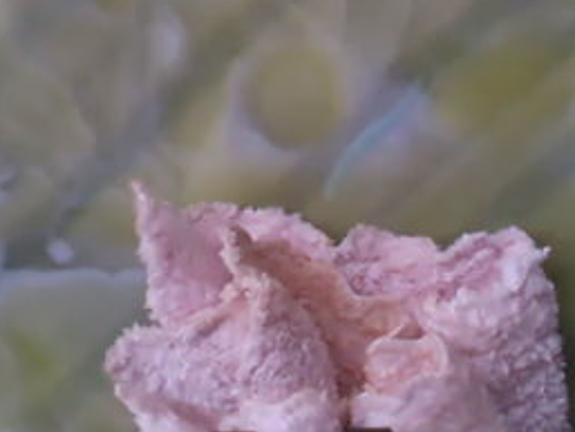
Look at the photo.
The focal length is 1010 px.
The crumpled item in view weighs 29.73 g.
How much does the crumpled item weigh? 29.73 g
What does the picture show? A crumpled, fuzzy pink cloth is seen up close in front of a blurry, mottled green and grey background.
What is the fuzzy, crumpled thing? A cloth, like a towel
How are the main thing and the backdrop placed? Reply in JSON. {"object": "crumpled pink cloth", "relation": "in front of", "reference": "blurry green and grey background"}
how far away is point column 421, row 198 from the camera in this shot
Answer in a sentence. It's roughly 25.6 cm from the lens.
